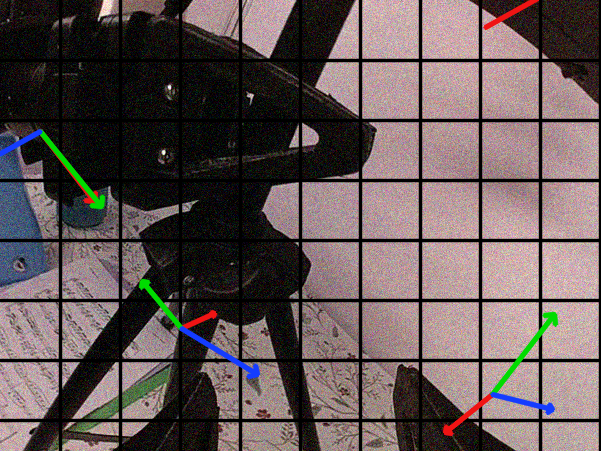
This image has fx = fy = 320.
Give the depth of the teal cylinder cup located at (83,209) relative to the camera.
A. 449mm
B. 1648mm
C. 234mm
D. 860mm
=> A. 449mm
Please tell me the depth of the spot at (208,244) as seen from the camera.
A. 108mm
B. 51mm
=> A. 108mm
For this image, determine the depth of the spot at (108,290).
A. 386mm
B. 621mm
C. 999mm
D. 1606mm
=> A. 386mm
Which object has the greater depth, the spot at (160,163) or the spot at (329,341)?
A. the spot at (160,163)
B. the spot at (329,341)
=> B. the spot at (329,341)
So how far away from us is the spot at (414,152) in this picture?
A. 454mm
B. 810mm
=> A. 454mm
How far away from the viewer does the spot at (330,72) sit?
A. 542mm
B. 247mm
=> A. 542mm
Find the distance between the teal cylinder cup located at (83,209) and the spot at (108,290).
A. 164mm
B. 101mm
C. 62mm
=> A. 164mm
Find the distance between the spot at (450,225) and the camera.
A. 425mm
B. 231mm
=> A. 425mm
